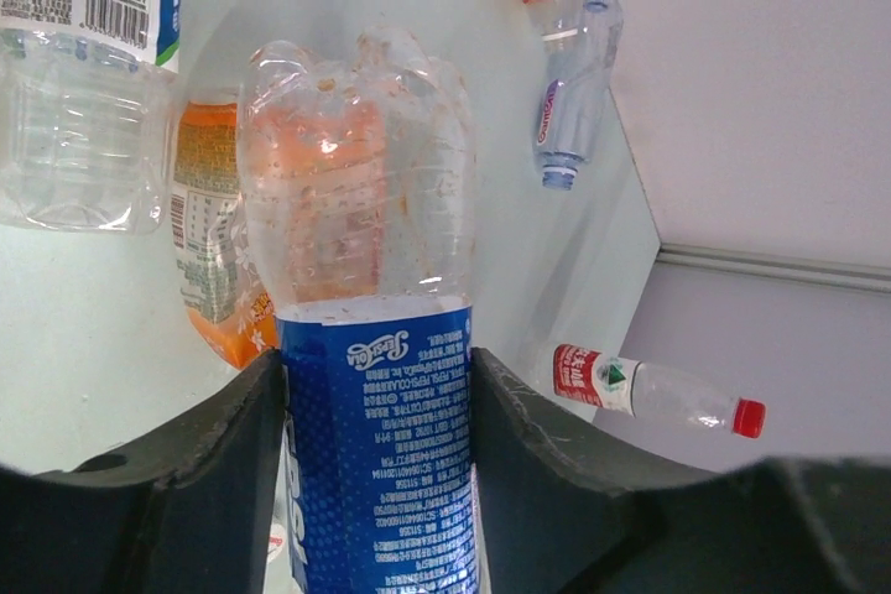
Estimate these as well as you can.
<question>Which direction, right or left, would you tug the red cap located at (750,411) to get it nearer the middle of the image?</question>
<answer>Left.</answer>
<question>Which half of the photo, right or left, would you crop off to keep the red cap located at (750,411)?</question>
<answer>Left.</answer>
